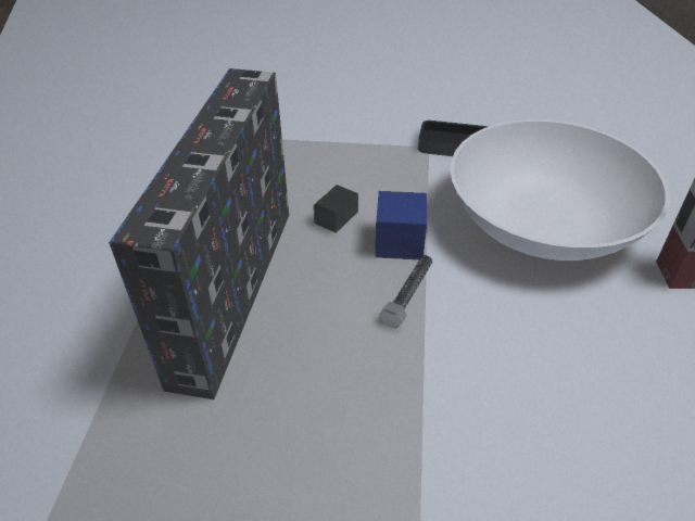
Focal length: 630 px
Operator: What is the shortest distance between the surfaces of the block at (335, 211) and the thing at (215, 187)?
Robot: about 0.02 m
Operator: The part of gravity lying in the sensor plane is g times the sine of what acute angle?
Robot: about 46 deg
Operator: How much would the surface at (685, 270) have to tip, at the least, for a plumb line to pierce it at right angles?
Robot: about 90 deg
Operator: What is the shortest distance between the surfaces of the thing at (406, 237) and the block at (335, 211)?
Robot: about 0.02 m
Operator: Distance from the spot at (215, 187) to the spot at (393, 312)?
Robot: about 0.15 m
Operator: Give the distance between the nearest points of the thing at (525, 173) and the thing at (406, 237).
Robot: about 0.02 m
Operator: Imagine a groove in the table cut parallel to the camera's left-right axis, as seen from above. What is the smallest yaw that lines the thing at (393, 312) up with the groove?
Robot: about 63 deg
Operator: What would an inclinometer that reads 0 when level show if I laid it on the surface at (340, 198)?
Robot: about 1 deg
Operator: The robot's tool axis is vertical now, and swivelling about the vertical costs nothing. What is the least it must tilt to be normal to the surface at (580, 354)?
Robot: about 0 deg
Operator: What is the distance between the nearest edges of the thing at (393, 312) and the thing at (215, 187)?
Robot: about 0.09 m
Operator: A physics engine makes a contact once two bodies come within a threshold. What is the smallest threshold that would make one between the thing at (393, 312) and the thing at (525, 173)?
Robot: about 0.04 m
